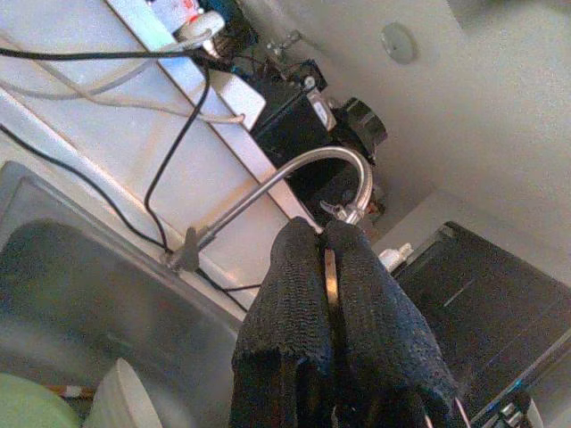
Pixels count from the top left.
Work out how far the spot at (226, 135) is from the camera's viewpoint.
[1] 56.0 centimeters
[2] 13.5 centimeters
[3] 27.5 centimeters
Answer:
[1] 56.0 centimeters
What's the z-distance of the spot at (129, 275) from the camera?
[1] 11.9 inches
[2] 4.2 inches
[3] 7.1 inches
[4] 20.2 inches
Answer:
[4] 20.2 inches
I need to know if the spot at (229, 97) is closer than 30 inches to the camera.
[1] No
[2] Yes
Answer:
[2] Yes
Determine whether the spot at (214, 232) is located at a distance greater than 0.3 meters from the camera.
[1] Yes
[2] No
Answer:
[1] Yes
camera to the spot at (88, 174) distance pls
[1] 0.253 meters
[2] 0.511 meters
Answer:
[2] 0.511 meters
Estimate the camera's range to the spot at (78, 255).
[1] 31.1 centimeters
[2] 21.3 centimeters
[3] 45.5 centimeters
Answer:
[3] 45.5 centimeters
